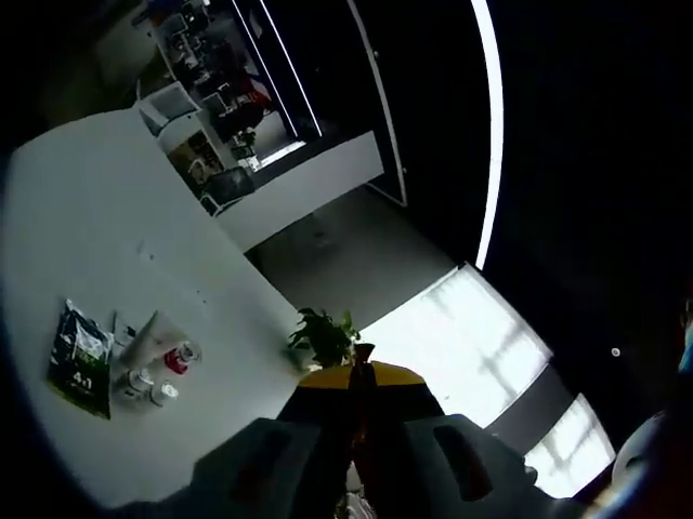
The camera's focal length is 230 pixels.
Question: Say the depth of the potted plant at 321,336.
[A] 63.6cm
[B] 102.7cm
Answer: [B]

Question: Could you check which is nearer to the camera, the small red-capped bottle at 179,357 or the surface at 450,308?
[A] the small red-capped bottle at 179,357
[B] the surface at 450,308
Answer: [A]

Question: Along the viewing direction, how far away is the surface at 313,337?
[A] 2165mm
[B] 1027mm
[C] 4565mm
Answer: [B]

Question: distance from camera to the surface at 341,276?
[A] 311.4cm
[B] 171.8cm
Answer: [A]

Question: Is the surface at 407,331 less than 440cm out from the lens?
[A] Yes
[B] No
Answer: [A]

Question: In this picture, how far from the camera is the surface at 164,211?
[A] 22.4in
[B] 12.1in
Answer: [A]

